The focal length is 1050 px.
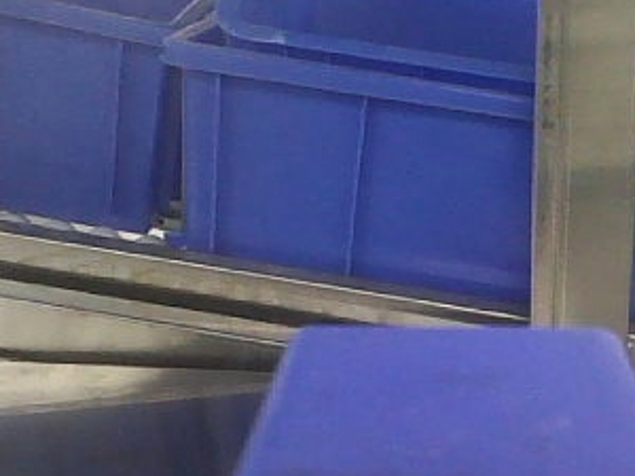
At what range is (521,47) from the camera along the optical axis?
0.94m

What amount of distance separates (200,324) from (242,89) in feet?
0.53

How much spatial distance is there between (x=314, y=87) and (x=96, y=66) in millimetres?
180

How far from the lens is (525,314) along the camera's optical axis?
69.5 centimetres

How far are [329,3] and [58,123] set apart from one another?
0.870ft

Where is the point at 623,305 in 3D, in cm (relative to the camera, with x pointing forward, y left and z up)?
(64.4, -19.3, -4.3)

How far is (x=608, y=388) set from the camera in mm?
99

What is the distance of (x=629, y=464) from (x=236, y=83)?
652 millimetres

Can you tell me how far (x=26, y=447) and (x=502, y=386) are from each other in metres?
0.57

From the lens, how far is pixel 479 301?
725mm

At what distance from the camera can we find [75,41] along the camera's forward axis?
0.79 m

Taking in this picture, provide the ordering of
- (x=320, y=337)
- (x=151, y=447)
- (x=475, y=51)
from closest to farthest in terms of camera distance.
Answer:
(x=320, y=337), (x=151, y=447), (x=475, y=51)

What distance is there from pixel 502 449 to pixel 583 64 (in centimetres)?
54.3

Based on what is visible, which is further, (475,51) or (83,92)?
(475,51)

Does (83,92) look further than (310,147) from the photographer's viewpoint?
Yes

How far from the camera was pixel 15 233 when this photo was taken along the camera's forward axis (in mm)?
768

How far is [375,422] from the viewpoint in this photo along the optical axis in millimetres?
96

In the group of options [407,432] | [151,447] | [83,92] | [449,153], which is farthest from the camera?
[83,92]

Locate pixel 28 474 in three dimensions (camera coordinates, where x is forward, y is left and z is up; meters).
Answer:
(0.600, 0.157, -0.131)

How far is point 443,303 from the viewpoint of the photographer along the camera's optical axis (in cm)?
71.8

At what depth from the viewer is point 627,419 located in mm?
94

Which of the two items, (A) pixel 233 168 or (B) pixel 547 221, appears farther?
(A) pixel 233 168

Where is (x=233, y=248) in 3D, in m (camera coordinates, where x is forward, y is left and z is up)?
(0.765, 0.059, -0.008)
